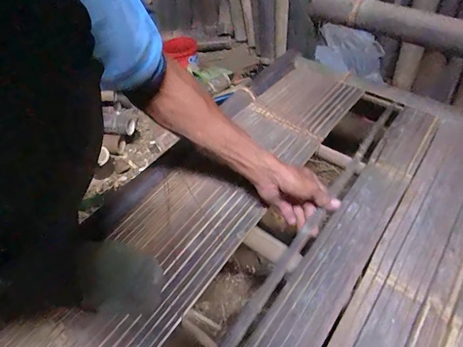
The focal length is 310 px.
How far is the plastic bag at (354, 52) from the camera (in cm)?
125.6
